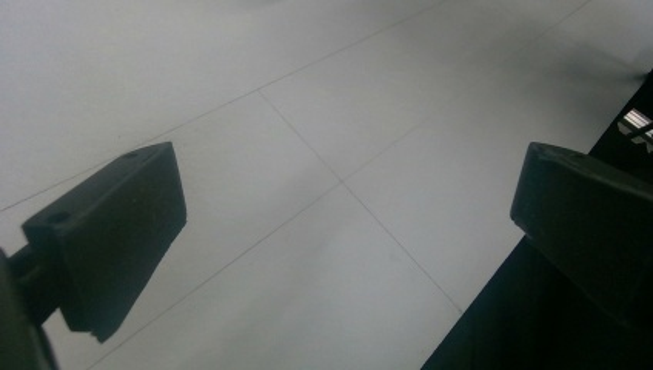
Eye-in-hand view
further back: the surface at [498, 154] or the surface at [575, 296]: The surface at [498, 154]
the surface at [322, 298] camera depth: 7.3 inches
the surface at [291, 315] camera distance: 7.0 inches
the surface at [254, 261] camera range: 7.4 inches
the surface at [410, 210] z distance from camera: 8.8 inches
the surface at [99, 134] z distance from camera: 8.0 inches
